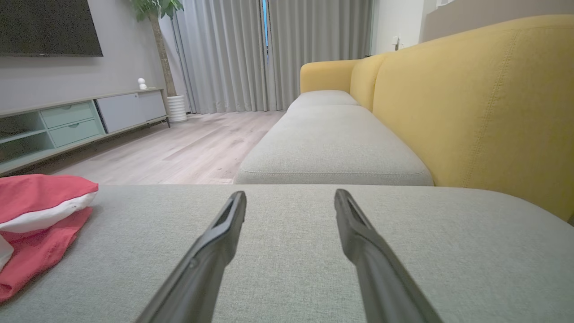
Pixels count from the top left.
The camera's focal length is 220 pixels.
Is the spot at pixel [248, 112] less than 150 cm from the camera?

No.

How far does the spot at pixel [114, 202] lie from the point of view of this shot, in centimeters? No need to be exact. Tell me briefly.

Its depth is about 42 cm.

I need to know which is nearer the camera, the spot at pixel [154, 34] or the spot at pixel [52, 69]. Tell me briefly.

That's the spot at pixel [52, 69].

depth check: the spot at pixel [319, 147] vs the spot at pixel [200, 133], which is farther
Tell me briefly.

The spot at pixel [200, 133] is the more distant one.

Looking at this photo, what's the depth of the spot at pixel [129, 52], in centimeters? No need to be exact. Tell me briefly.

I'd estimate 258 cm.

